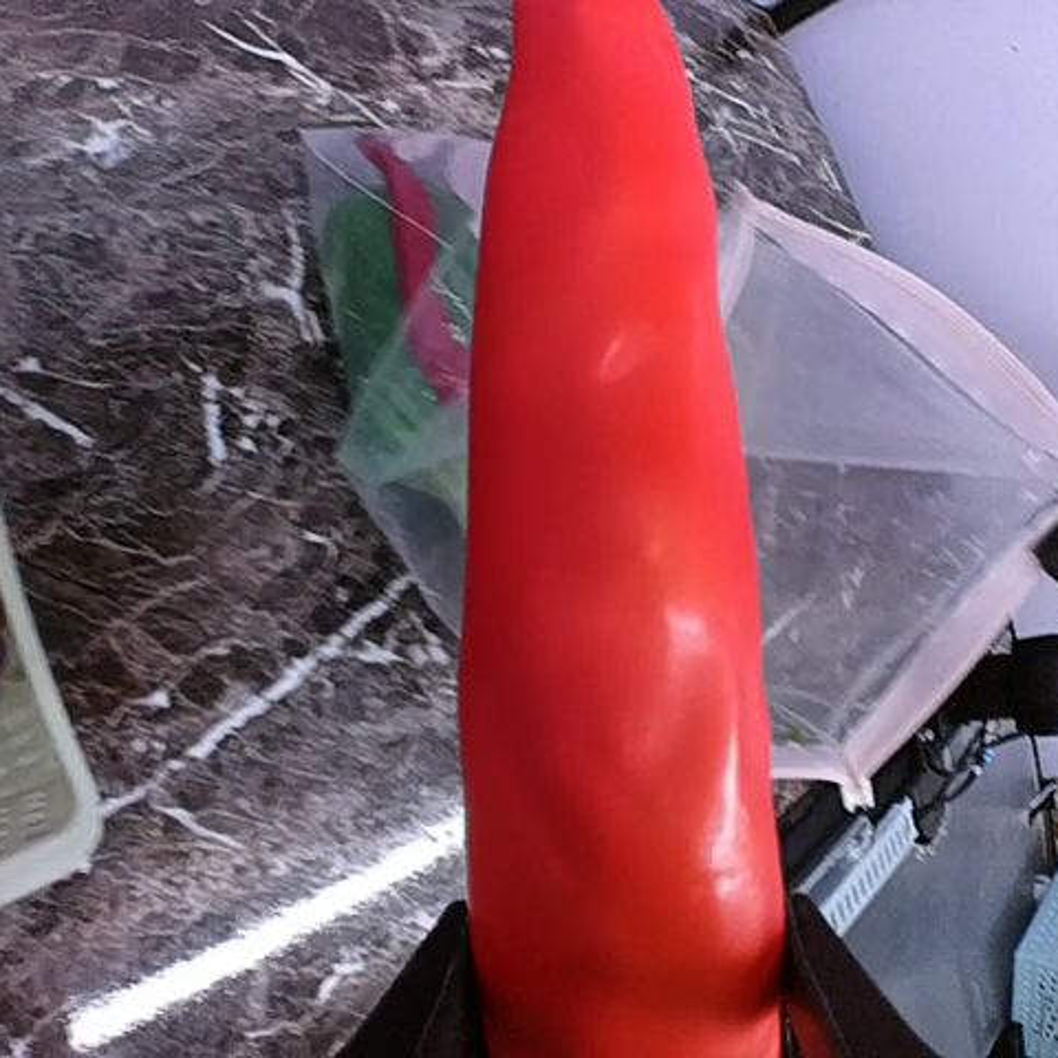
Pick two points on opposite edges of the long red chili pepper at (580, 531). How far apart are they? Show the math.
Physical span ≈ 2.8 cm
Opposite edges: (467, 537), (753, 524)
Span in the image = sqrt((753 - 467)^2 + (537 - 524)^2) = 286 px
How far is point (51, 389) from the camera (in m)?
0.232
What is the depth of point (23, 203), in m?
0.226
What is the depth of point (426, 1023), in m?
0.063
